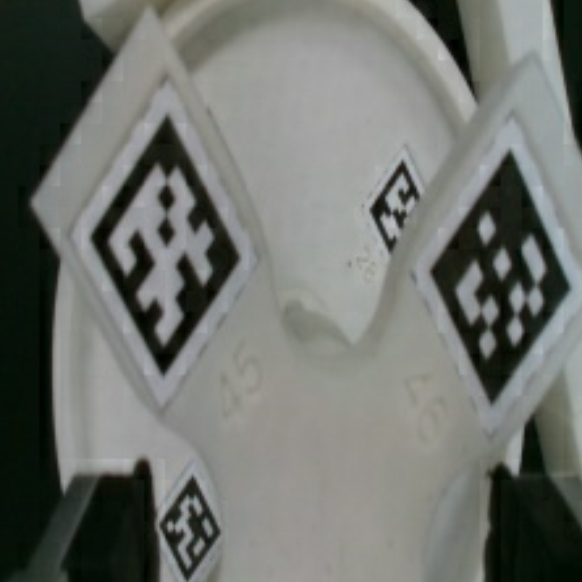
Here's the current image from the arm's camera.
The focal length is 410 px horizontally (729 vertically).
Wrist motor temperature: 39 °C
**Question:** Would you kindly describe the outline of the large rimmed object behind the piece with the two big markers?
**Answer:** Rounded, like an oval

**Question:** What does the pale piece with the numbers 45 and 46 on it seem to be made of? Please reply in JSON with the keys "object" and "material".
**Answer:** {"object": "pale numbered piece", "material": "plastic"}

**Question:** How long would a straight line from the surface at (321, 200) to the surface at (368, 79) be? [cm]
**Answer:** Around 3.7 centimeters

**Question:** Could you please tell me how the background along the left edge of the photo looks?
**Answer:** Very dark, almost black

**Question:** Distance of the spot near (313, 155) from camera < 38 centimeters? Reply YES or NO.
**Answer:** YES

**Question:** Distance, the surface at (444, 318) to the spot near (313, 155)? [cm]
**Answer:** Around 11.5 centimeters

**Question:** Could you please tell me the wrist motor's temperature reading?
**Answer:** The wrist motor's temperature reading is 39 °C.

